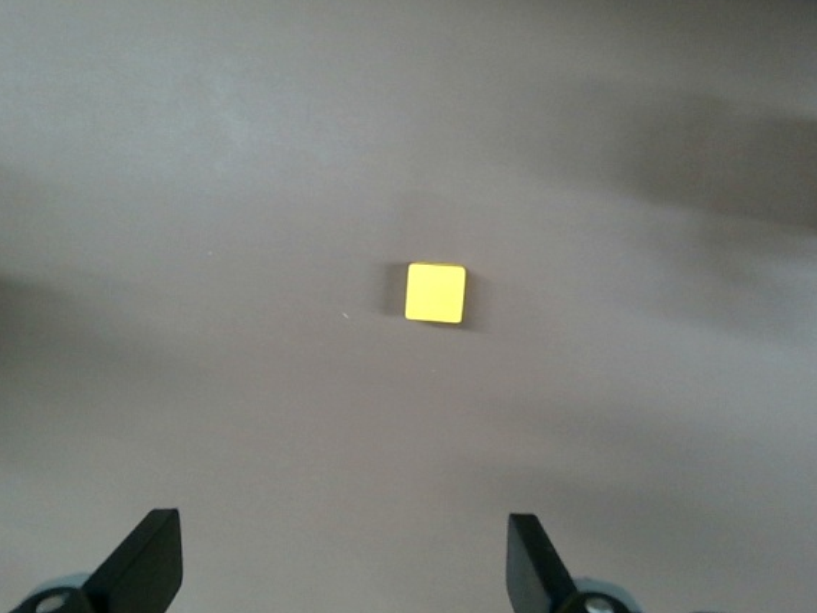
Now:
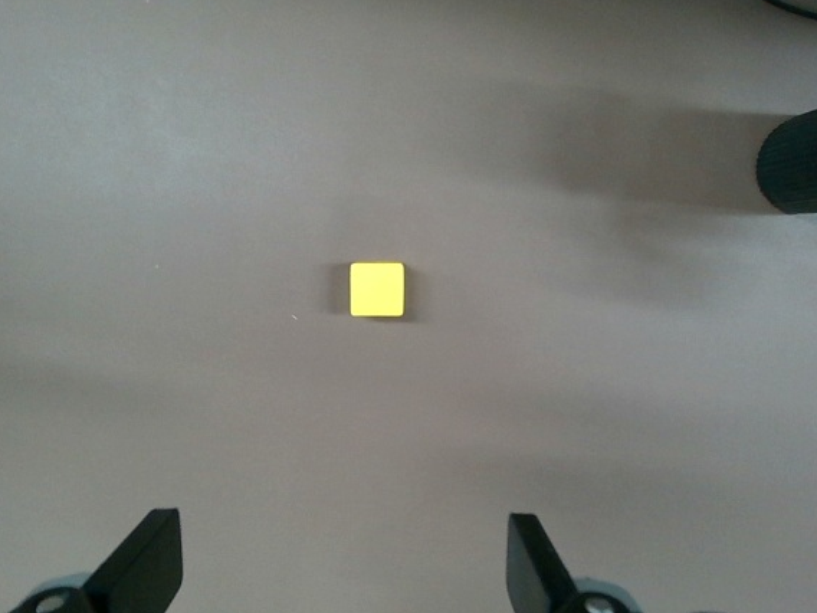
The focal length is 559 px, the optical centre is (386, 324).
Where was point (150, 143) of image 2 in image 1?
[213, 126]
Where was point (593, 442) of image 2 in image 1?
[654, 474]
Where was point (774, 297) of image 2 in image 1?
out of view
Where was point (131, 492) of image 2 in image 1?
[168, 479]
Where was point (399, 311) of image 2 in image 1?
[456, 318]
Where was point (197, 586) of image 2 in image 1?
[227, 580]
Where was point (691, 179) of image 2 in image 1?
[791, 195]
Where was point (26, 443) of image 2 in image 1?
[71, 421]
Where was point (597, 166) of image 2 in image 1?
[685, 175]
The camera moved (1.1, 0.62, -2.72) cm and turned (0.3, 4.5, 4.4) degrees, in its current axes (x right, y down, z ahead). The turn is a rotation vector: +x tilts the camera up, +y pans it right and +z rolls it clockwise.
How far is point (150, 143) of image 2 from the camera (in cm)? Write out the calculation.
Match in image 1: (213, 126)
Lens distortion: small
With the camera's turn undone = (213, 126) rotated by (-0.3, -4.5, -4.4) degrees = (149, 140)
Shift in y = 140 - 143 = -3 px, too small to triangulate
Depth by eye ≈ 55.2 cm
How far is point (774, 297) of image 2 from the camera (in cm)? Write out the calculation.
Match in image 1: out of view, so can't triangulate
Depth by eye ≈ 56.2 cm
